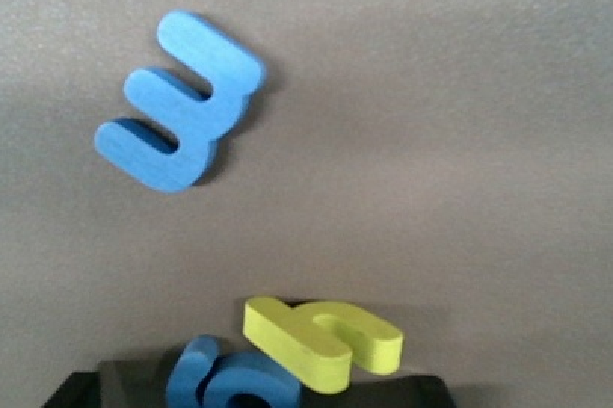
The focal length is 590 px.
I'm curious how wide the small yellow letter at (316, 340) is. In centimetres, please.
3.3
